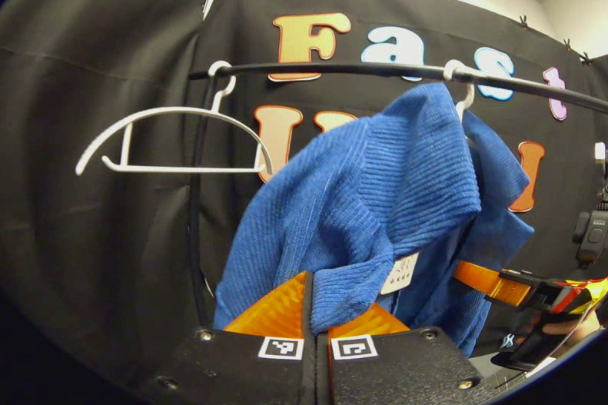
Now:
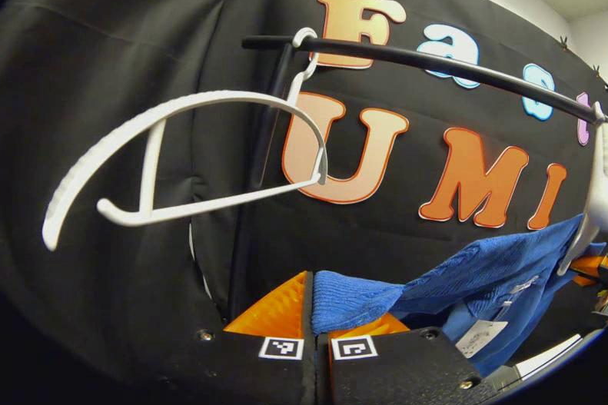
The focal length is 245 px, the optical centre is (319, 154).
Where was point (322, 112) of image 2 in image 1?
[283, 120]
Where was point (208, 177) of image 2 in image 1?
[201, 185]
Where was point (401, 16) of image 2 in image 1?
[346, 26]
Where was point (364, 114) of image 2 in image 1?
[318, 117]
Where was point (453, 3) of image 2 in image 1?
[397, 4]
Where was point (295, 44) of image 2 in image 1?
[210, 74]
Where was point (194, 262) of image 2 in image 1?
[195, 263]
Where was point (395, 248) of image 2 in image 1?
hidden
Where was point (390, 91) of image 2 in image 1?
[341, 95]
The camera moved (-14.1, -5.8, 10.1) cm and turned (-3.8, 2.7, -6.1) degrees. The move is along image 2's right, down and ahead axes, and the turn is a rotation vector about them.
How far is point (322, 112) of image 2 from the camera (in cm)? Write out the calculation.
In image 1: (283, 120)
Lens distortion: too large to triangulate
Depth ≈ 66.0 cm
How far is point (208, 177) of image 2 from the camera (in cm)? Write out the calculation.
In image 1: (201, 185)
Lens distortion: too large to triangulate
Depth ≈ 67.8 cm
